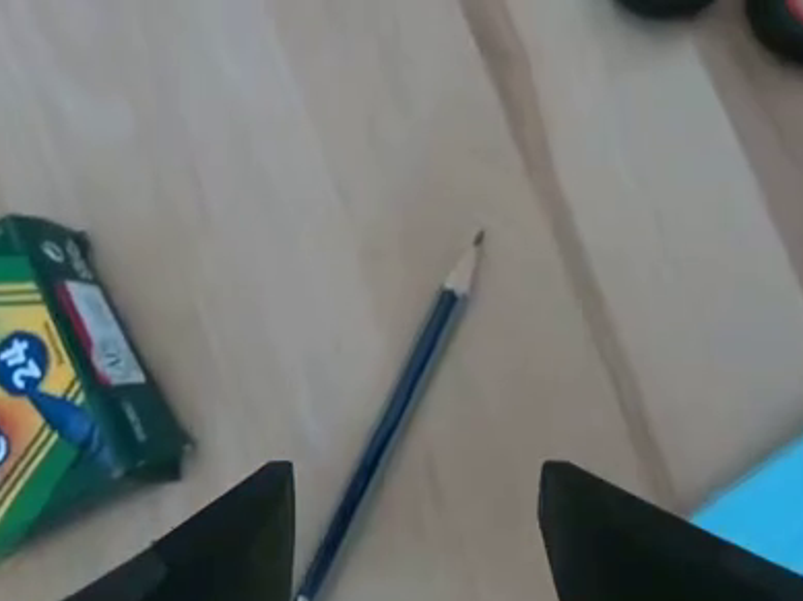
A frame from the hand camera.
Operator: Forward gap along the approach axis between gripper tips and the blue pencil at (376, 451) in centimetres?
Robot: approx. 5.5 cm
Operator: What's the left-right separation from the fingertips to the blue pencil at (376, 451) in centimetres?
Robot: 0.6 cm to the left
